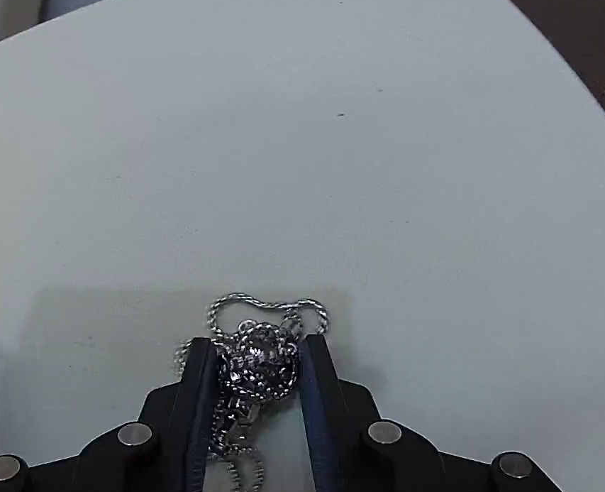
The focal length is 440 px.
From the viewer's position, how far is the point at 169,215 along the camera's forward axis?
0.480 feet

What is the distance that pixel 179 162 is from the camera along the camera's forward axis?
6.10 inches

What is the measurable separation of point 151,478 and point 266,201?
0.10 metres

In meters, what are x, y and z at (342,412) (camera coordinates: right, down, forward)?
(0.009, 0.035, 0.087)

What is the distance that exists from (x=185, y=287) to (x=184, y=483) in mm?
76

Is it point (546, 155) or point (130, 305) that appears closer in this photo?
point (130, 305)

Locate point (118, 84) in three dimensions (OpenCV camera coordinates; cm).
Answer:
(-8.0, -7.2, 17.2)

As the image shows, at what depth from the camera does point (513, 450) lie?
0.11m

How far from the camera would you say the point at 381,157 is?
0.509 ft

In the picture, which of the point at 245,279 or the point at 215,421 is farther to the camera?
the point at 245,279

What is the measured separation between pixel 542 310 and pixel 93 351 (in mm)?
149

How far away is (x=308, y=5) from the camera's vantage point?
7.53 inches

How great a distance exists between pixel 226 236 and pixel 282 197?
0.02 meters

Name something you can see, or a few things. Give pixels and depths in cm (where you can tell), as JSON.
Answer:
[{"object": "tangled silver chain", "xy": [247, 377]}, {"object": "white tabletop", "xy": [247, 148], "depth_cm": 15.7}]

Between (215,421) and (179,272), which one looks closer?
(215,421)

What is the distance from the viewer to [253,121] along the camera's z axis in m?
0.16

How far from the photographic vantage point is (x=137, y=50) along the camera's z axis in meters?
0.18

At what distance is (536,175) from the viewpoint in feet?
0.50
